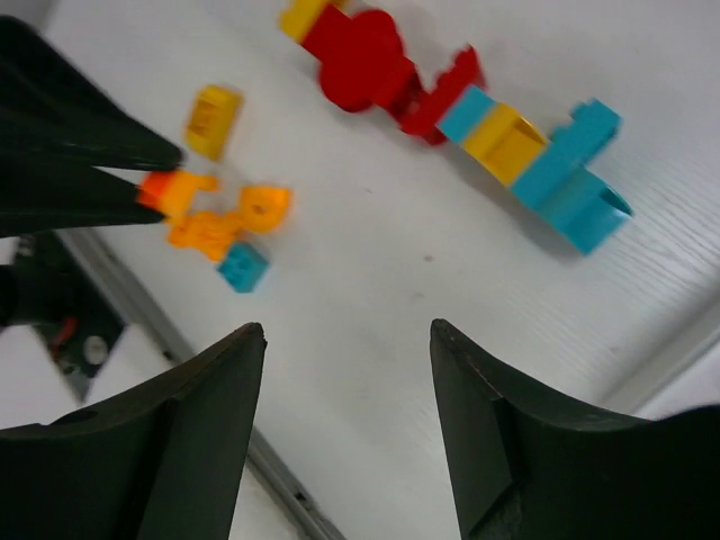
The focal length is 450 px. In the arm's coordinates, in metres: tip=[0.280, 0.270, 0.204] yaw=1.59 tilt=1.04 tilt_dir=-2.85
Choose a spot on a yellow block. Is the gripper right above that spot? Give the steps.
Yellow block: pixel (506, 143)
Where the gripper would land: (462, 323)
Error right in the picture ≈ 0.043 m
Error up in the picture ≈ 0.097 m
Picture right, in the arm's axes = (cos(yaw), sin(yaw)) = (cos(1.59), sin(1.59)) = (-0.019, 1.000)
Picture up, in the arm's axes = (-sin(yaw), cos(yaw)) = (-1.000, -0.019)
Move = error right · picture right + error up · picture up = 0.043 · (-0.019, 1.000) + 0.097 · (-1.000, -0.019) = (-0.098, 0.041) m
Goal = tip + move = (0.280, 0.270) + (-0.098, 0.041) = (0.182, 0.311) m
Length of the move = √((-0.098)² + 0.041²) = 0.106 m
Lined up (within 0.02 m)? 0.106 ≥ 0.02, so no
